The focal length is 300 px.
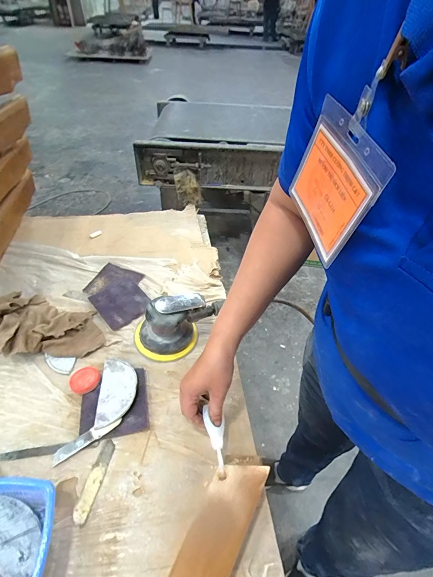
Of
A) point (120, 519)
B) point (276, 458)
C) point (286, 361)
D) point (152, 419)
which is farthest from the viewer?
point (286, 361)

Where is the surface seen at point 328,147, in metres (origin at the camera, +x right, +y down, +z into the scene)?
(0.085, -0.107, 0.232)

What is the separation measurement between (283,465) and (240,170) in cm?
122.9

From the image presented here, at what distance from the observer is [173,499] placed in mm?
406

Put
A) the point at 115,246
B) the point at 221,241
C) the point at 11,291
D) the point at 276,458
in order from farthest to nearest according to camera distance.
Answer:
the point at 221,241 > the point at 276,458 > the point at 115,246 > the point at 11,291

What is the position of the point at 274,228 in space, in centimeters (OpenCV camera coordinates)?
(7.9, -8.2, 41.4)

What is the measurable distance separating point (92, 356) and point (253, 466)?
326mm

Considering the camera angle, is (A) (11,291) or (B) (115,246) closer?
(A) (11,291)

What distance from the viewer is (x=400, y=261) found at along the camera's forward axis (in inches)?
7.43

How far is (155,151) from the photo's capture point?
1358 mm

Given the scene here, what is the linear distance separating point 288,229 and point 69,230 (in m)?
0.642

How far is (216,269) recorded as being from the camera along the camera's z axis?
715 millimetres

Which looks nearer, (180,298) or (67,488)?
(67,488)

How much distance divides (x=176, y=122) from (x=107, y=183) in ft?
3.919

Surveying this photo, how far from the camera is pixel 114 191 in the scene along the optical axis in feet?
7.977

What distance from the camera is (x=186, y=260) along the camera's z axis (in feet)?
2.430

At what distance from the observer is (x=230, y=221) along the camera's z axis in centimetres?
218.2

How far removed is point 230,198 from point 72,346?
175.9 centimetres

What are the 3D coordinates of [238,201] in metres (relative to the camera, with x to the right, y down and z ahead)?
(0.158, -0.617, 2.169)

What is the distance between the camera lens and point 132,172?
2594 millimetres

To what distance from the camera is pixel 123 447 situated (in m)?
0.443

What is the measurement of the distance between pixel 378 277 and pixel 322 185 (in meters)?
0.084

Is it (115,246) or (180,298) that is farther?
(115,246)
